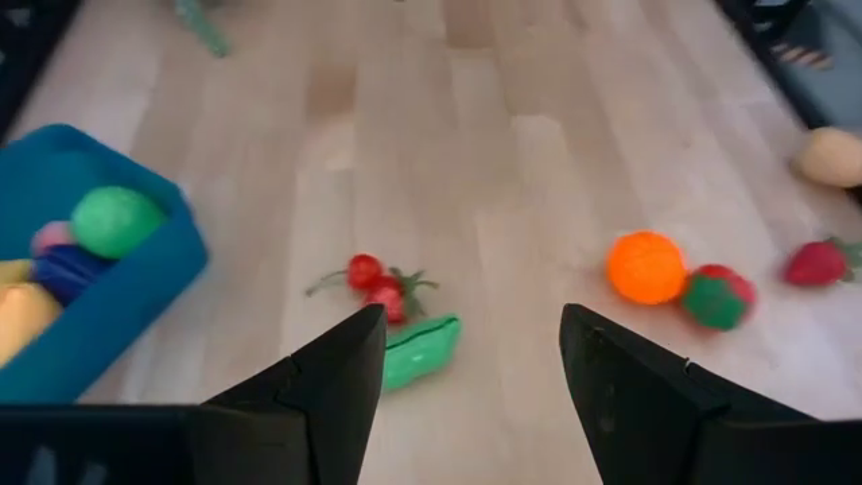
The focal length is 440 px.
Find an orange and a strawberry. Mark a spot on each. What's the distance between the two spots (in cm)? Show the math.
Orange: pixel (644, 257), depth ~ 28.4 cm
Strawberry: pixel (822, 264), depth ~ 30.4 cm
Difference in the image plane ~ 13.6 cm
Depth difference = 30.4 - 28.4 = 2.0 cm
Total distance = sqrt(difference in the image plane**2 + depth difference**2) = sqrt(13.6**2 + 2.0**2) = 13.7 cm
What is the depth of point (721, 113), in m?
0.410
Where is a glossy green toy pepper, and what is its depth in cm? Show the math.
Position in the image: (420, 345)
Edge pixels: (411, 326), (429, 372)
Size in the image = sqrt((429 - 411)**2 + (372 - 326)**2) = 49 px
Real size ~ 2.8 cm
Depth = focal length * real size / size in the image = 440 * 2.8 / 49 = 25.1 cm
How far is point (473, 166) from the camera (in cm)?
36.4
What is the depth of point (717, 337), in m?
0.294
